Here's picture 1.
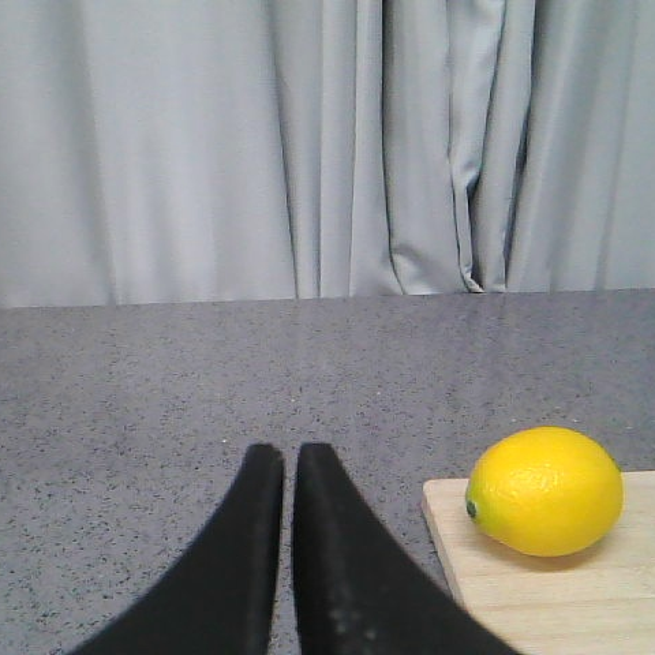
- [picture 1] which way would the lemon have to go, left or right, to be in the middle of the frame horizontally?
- left
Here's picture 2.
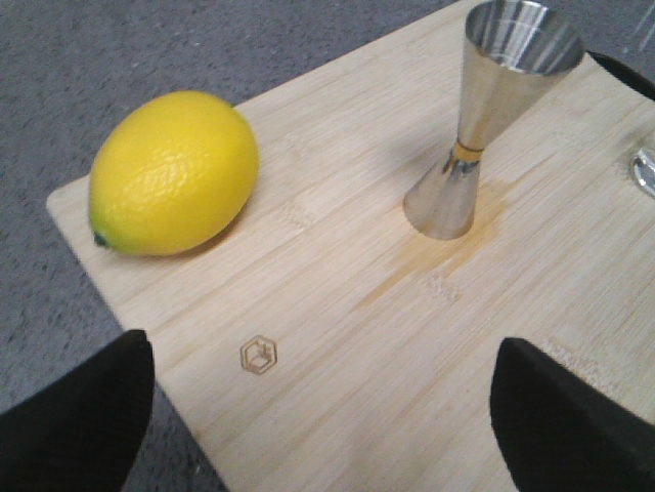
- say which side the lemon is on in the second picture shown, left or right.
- left
